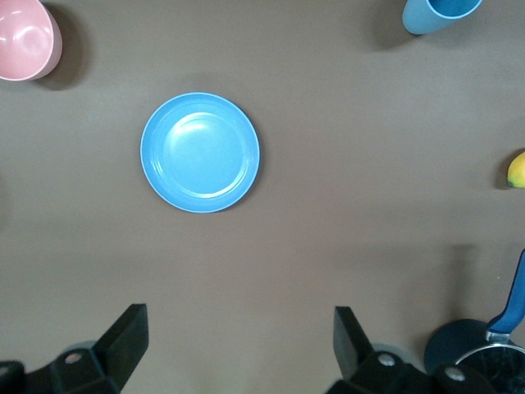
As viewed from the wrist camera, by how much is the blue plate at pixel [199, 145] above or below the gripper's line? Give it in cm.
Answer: up by 10.5 centimetres
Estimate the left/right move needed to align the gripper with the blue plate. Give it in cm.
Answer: left by 9.7 centimetres
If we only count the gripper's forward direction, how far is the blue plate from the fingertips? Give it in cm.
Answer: 39.8 centimetres
